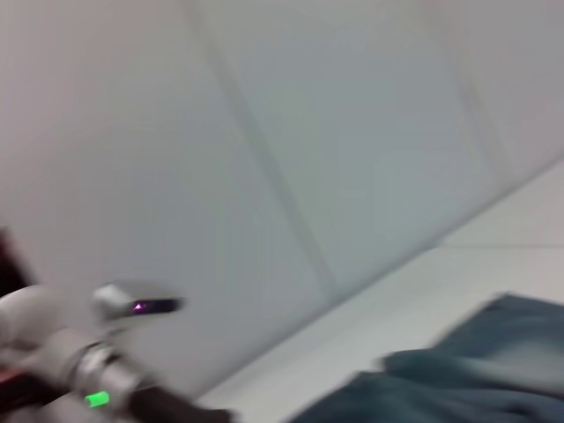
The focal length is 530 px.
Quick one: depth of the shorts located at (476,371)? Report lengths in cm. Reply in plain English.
The distance from the camera to the shorts located at (476,371) is 47.5 centimetres.
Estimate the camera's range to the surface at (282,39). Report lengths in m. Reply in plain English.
The surface at (282,39) lies at roughly 0.867 metres from the camera.
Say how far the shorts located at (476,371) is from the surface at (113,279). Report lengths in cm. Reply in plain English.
The Euclidean distance from the shorts located at (476,371) to the surface at (113,279) measures 54.4 centimetres.
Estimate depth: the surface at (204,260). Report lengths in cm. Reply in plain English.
The estimated depth of the surface at (204,260) from the camera is 84.3 centimetres.
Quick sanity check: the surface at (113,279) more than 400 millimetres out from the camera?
yes
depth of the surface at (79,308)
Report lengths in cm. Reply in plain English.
The range from the camera to the surface at (79,308) is 79.6 centimetres.
